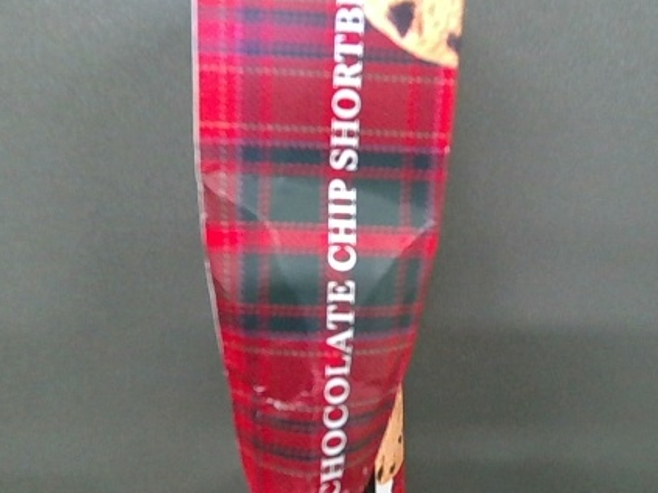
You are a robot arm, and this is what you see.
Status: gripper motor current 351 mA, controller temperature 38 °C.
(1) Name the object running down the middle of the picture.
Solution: A chocolate chip shortbread package
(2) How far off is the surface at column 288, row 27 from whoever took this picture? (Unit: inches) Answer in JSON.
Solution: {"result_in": 3.1}
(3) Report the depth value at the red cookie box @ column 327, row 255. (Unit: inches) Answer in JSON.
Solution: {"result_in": 3.4}
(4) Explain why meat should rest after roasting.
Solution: Resting lets the juices settle back through the meat, so less runs out when it is carved.
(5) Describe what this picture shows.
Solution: A red tartan package of chocolate chip shortbread, with creases and dents in its surface, is seen up close against a plain dark grey background.
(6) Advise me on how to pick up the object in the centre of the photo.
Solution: Grip it lightly by its two long sides so the packaging and its contents aren't crushed.
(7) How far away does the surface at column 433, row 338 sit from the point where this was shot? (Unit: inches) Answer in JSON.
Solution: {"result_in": 7.5}
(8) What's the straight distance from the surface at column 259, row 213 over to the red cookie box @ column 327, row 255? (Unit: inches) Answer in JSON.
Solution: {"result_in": 0.4}
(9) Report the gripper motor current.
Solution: The gripper motor current is 351 mA.
